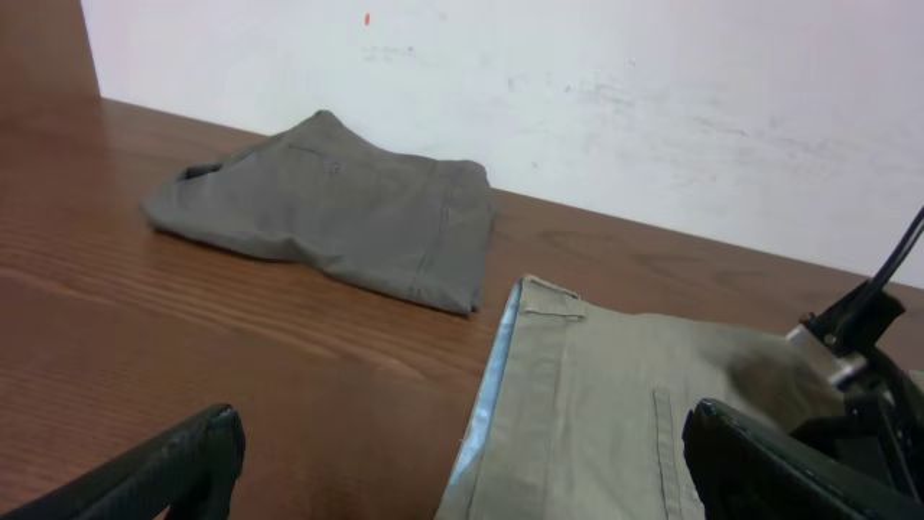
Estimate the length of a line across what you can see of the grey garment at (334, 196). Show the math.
Real size ≈ 27.2 cm
Edge pixels: (216, 163), (487, 239)
Size in the image = √((487 - 216)² + (239 - 163)²) = 281 px
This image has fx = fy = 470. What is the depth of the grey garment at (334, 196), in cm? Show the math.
Depth = focal length · real size / size in the image = 470 · 27.2 / 281 = 45.5 cm
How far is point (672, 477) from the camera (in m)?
0.29
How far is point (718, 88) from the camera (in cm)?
50.7
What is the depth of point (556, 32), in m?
0.49
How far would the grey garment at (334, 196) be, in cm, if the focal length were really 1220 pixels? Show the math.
Depth = focal length · real size / size in the image = 1220 · 27.2 / 281 = 118.1 cm
